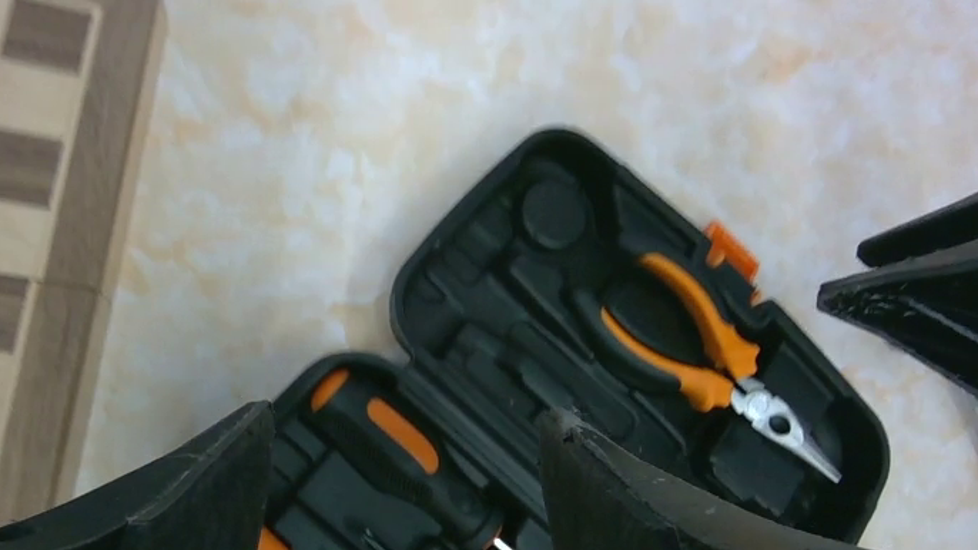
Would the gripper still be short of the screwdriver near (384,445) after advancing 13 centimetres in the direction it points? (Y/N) N
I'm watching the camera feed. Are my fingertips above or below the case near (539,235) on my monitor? below
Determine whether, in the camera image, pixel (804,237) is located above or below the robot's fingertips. above
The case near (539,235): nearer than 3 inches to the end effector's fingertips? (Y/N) N
